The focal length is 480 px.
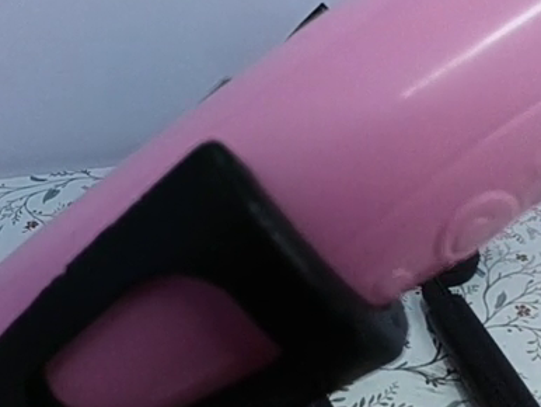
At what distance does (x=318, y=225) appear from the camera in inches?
1.63

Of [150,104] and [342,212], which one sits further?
[150,104]

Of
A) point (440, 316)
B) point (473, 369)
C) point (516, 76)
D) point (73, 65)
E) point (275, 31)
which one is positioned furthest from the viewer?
point (275, 31)

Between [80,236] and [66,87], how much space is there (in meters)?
0.521

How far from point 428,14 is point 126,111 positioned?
1.806ft

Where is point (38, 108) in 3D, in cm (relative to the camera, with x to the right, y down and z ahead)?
(-26.8, -10.7, 50.0)

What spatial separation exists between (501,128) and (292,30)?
1.958ft

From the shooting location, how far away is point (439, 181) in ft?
0.130

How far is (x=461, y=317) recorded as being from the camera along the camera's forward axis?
1.033ft

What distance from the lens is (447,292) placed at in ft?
1.142

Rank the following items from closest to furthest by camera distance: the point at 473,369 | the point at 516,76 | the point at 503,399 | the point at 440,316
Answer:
the point at 516,76 < the point at 503,399 < the point at 473,369 < the point at 440,316

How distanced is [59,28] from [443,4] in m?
0.529

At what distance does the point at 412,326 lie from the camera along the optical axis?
34.5 centimetres

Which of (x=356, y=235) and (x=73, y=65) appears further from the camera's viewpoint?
(x=73, y=65)

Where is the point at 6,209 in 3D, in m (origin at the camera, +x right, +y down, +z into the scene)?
(-0.267, 0.010, 0.434)

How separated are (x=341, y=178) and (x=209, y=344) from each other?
0.064 ft

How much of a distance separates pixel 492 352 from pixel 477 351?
0.010 m

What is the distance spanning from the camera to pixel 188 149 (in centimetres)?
4.4

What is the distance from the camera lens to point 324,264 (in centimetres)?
4.2

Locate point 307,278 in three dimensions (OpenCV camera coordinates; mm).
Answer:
(3, 6, 40)

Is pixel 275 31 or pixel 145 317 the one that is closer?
pixel 145 317

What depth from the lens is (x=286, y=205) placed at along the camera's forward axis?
41 mm

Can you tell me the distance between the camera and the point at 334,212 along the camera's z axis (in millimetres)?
41
